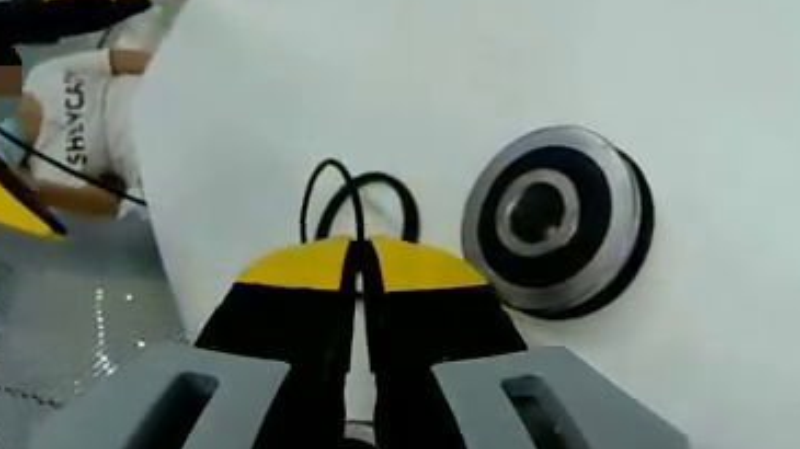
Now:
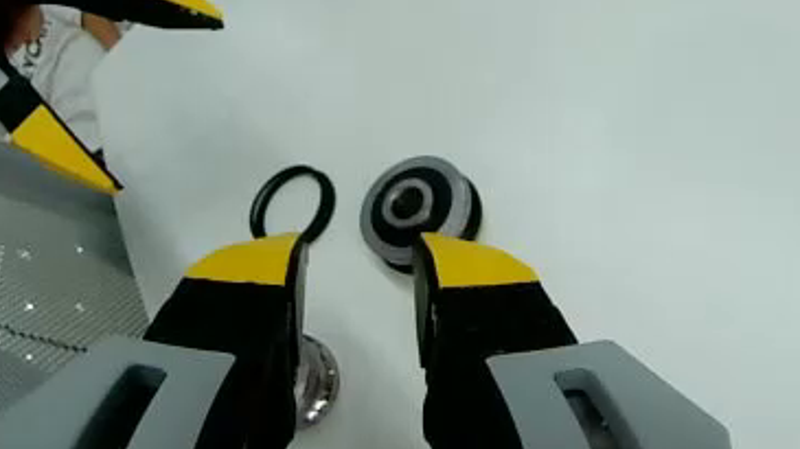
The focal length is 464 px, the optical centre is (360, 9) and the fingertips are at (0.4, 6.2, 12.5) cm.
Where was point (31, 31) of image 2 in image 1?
[2, 84]
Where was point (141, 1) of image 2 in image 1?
[60, 5]
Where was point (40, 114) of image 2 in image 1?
out of view
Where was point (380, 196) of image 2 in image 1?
[488, 205]
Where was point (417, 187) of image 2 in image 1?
[548, 182]
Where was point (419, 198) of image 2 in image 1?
[556, 200]
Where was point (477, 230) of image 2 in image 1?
[651, 232]
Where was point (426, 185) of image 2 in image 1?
[562, 176]
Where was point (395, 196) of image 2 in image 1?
[514, 203]
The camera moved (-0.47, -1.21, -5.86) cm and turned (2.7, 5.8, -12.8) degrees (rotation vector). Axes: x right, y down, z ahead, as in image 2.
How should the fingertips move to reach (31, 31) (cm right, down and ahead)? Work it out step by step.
Same point in image 1: (2, 84)
Lens distortion: too large to triangulate
Estimated depth: about 23.1 cm
Right of the camera: about -20.0 cm
Down from the camera: about 1.4 cm
From the fingertips = (right, down, depth) - fingertips = (-20.0, 1.4, 23.1) - (0.4, 6.2, 12.5) = (-20.4, -4.8, 10.6) cm
Between the fingers? no
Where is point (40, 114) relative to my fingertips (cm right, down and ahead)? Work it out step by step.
Same point in image 1: out of view, so can't triangulate
Estimated depth: about 15.4 cm
Right of the camera: about -13.1 cm
Down from the camera: about 4.3 cm
From the fingertips = (right, down, depth) - fingertips = (-13.1, 4.3, 15.4) - (0.4, 6.2, 12.5) = (-13.5, -1.9, 2.9) cm
Between the fingers? no
